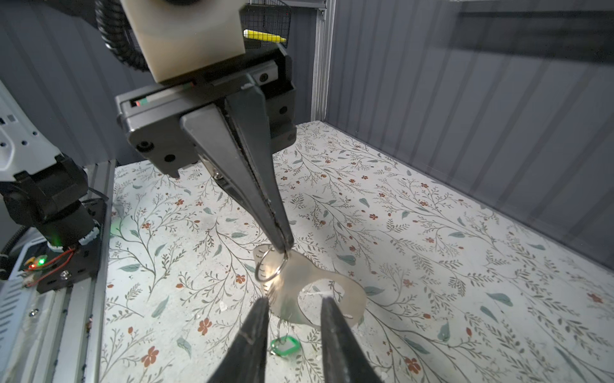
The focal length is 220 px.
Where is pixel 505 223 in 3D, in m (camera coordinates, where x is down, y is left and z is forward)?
(0.072, -0.433, 0.445)

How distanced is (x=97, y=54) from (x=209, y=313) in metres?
0.63

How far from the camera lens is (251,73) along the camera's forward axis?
0.13 meters

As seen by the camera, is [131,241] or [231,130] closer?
[231,130]

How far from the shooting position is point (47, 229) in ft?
1.12

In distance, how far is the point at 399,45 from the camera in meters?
0.59

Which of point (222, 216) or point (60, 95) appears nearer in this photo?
point (222, 216)

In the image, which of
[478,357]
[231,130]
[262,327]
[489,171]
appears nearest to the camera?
[262,327]

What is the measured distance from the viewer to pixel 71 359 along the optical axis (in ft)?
0.85

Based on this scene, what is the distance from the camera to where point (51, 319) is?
292 millimetres

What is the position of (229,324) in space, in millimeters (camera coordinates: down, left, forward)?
(175, 89, 290)

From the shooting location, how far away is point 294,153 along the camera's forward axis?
2.220 feet

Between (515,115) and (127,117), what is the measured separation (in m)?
0.63

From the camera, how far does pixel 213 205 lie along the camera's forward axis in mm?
477

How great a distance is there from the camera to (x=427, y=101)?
567 mm

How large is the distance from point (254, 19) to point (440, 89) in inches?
21.61

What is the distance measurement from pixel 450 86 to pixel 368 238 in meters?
0.41

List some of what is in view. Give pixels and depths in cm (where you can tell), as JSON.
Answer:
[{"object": "keyring", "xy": [256, 273]}, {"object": "bright green oval tag", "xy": [285, 345], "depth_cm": 27.2}]
